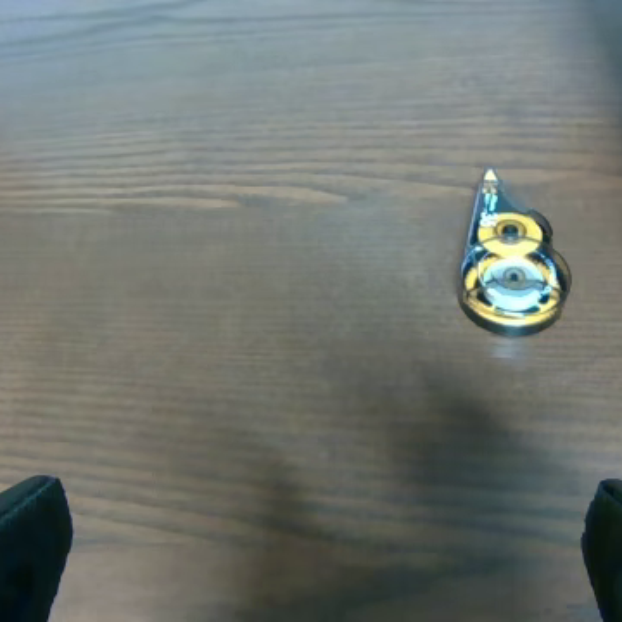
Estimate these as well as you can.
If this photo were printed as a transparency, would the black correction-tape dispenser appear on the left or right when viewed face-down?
left
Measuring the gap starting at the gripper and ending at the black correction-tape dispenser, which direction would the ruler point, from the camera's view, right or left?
right
